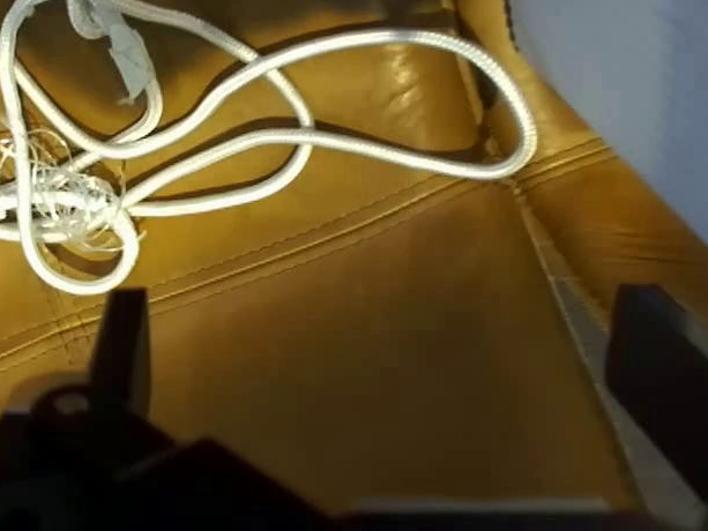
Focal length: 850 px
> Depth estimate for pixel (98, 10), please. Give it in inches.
about 12.4 in
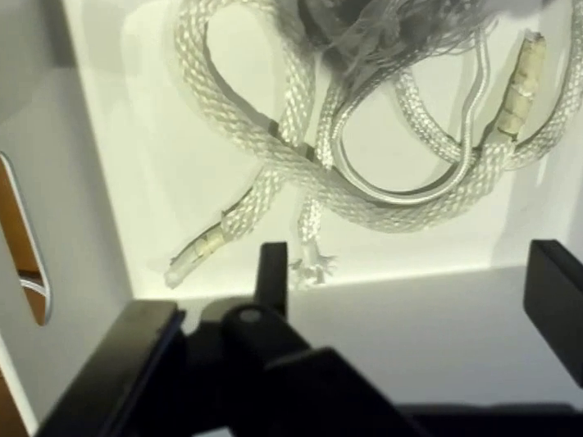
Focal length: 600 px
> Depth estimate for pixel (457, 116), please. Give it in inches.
about 15.7 in
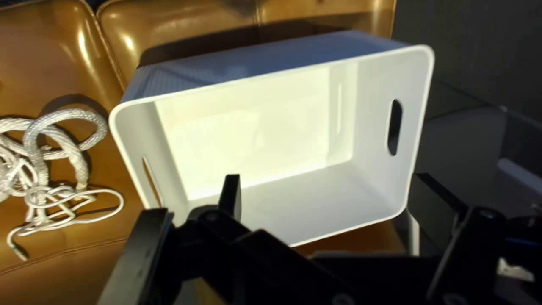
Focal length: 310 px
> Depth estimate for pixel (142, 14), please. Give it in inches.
about 16.7 in
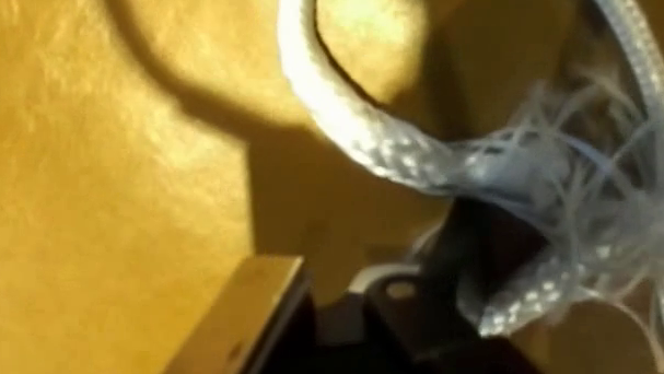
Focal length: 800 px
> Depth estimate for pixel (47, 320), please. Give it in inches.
about 7.4 in
